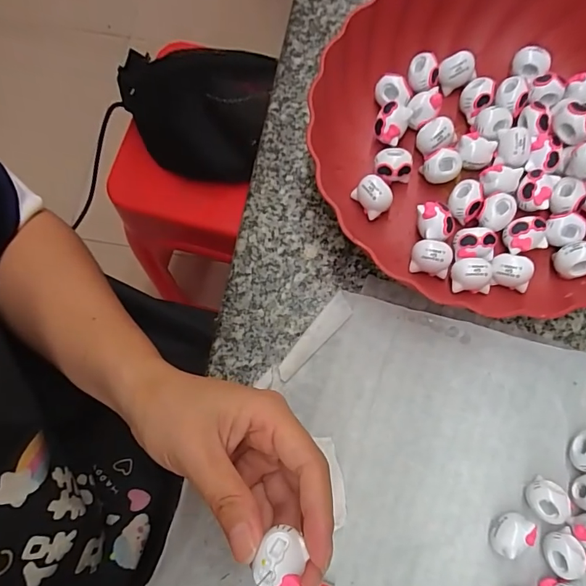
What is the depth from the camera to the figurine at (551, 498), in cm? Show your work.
Opposite edges: (529, 481), (568, 520)
Physical span across the line of sight ≈ 3.3 cm
Span in the image = √((568 − 529)² + (520 − 481)²) = 55 px
Focal length ≈ 430 px
Depth = focal length × physical span / span in the image = 430 × 3.3 / 55 = 25.8 cm
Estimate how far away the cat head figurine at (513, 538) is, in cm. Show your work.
Opposite edges: (488, 535), (537, 535)
Physical span across the line of sight ≈ 2.9 cm
Span in the image = 537 − 488 = 49 px
Depth = focal length × physical span / span in the image = 430 × 2.9 / 49 = 25.4 cm
